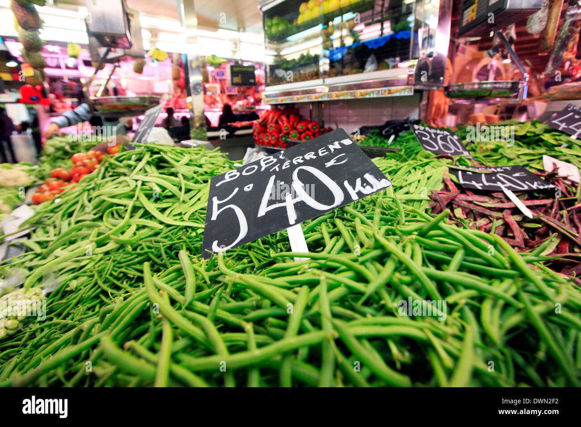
(1) Would you say the white plastic sign stake at pixel <297, 240> is wider than 30 mm? Answer yes or no.
Solution: no
(2) Where along the depth axis is the white plastic sign stake at pixel <297, 240>, counting from the camera?
Solution: 371 mm
